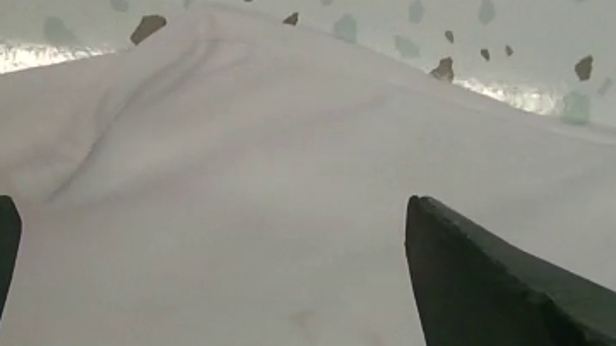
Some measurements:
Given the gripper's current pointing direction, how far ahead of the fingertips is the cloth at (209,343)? approximately 4.3cm
